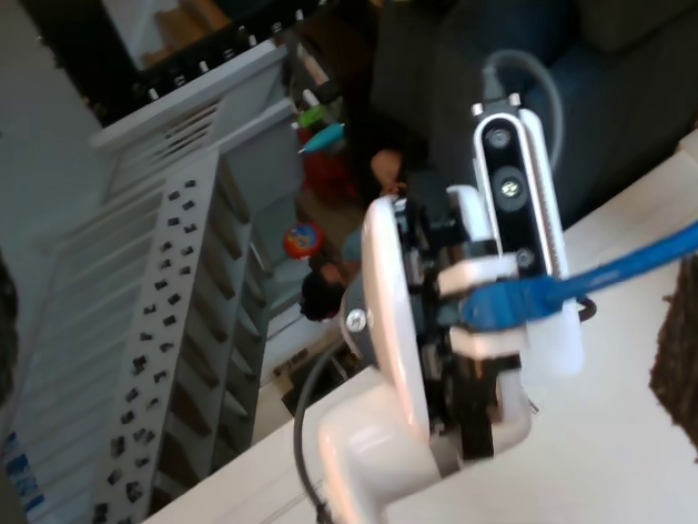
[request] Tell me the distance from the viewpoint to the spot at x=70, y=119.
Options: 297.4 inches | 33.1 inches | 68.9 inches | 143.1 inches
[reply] 143.1 inches
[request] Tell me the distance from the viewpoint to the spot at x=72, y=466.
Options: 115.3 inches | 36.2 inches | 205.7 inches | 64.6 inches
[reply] 115.3 inches
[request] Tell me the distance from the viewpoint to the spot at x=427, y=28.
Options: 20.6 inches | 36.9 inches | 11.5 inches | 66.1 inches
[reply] 66.1 inches
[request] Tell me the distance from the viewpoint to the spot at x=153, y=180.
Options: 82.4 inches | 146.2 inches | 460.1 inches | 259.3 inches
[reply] 146.2 inches
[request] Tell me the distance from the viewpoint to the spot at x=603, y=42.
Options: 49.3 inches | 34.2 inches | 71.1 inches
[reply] 49.3 inches
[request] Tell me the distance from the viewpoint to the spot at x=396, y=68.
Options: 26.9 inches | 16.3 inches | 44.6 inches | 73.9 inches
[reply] 73.9 inches
